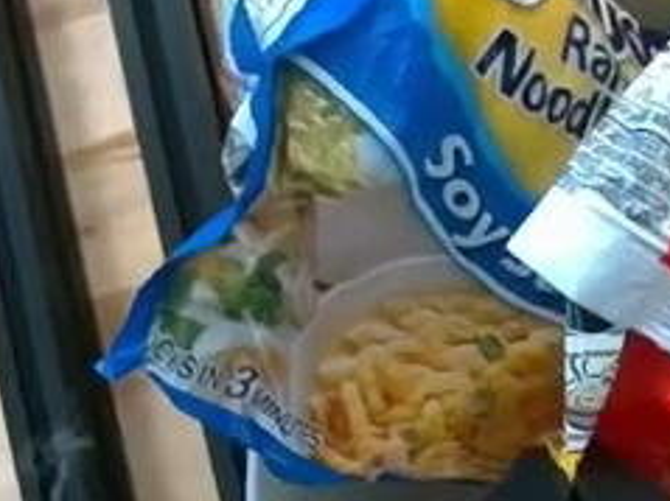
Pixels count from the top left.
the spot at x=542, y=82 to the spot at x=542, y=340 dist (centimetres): 4
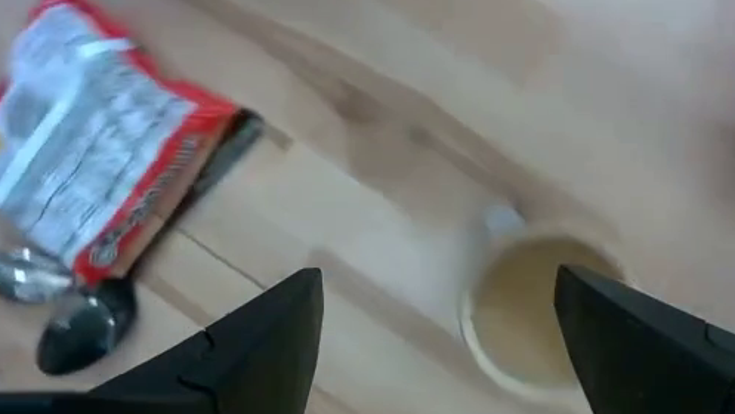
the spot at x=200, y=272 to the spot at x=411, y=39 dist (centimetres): 19
